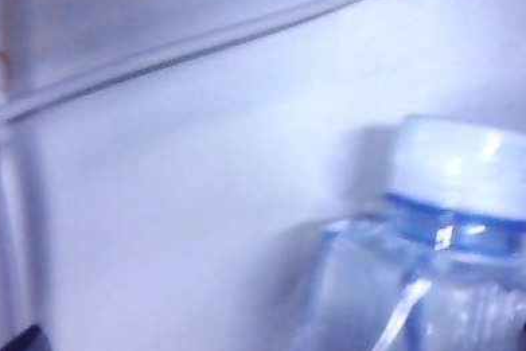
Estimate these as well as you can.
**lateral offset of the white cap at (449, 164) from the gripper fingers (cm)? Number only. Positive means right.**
+3.0

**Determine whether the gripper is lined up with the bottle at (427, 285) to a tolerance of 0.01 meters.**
No.

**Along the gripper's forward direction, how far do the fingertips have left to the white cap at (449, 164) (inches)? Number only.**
1.3

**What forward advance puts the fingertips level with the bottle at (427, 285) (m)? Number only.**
0.019

